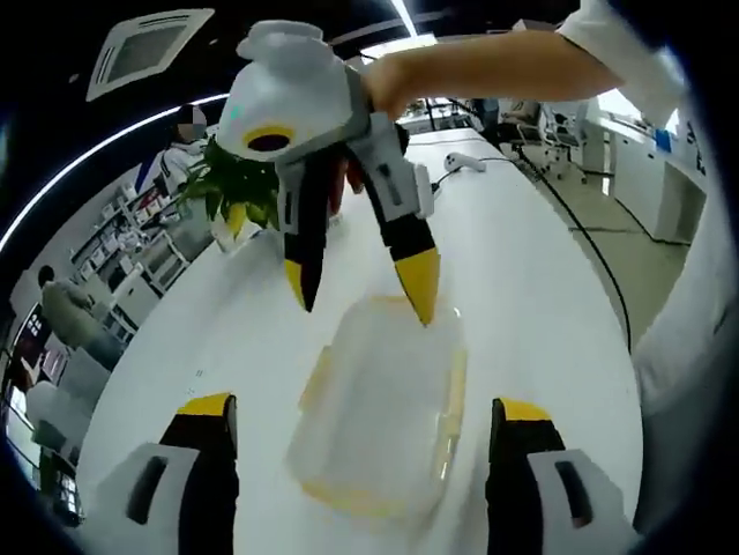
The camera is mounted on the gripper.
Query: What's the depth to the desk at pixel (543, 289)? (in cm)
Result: 24.8 cm.
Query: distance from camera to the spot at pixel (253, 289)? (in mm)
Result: 467 mm.
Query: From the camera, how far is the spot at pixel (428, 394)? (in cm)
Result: 21.2 cm.
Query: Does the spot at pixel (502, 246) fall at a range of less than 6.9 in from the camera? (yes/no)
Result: No.
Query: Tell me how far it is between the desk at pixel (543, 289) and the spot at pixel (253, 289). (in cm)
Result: 50.4 cm.
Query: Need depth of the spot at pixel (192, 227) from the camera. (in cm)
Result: 218.3 cm.
